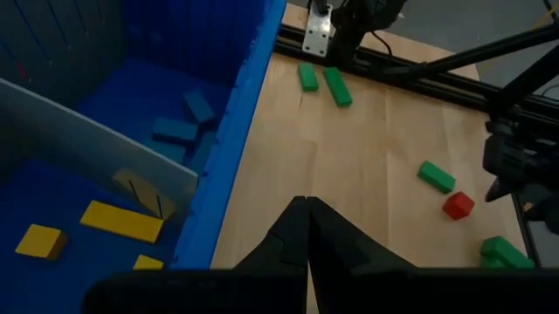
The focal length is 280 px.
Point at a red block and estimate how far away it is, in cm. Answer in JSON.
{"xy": [458, 205], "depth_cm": 45.2}
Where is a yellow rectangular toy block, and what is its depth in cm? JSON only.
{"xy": [44, 241], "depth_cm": 30.1}
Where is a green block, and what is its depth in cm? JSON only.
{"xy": [333, 75], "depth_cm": 56.9}
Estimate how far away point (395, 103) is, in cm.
58.1
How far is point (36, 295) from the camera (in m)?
0.296
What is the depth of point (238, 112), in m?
0.239
